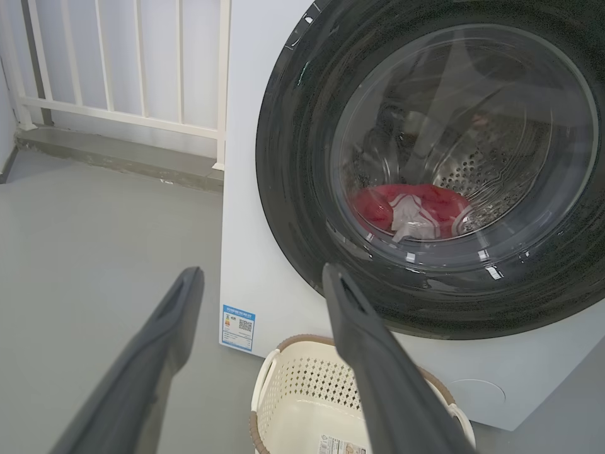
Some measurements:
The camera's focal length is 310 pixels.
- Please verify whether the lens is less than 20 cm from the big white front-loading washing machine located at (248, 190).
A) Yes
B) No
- B
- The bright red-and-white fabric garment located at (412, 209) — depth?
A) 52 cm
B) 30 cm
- A
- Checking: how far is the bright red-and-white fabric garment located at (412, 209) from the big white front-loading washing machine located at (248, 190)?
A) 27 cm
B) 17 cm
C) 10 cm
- A
